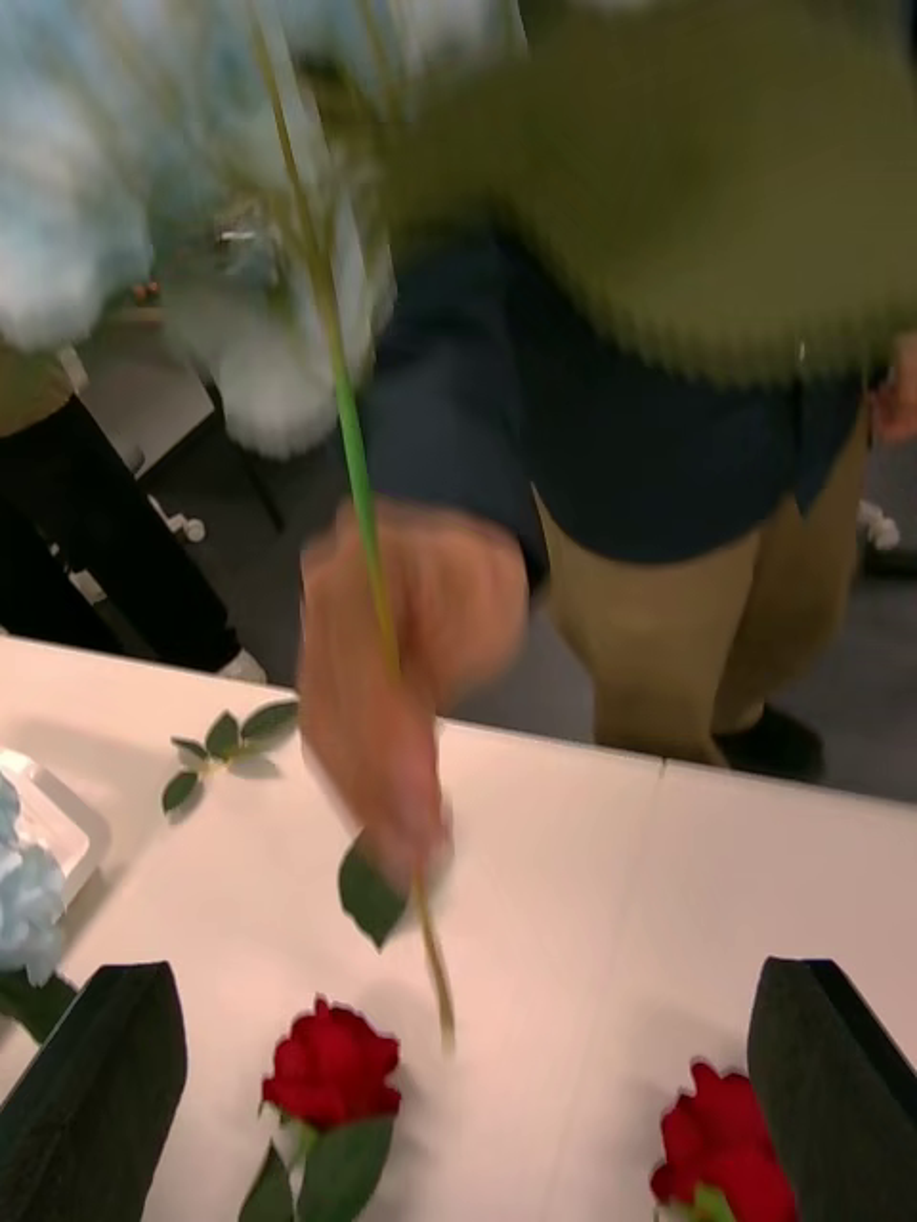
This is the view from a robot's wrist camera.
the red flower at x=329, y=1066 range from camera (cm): 42.7
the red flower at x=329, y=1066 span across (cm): 7.8
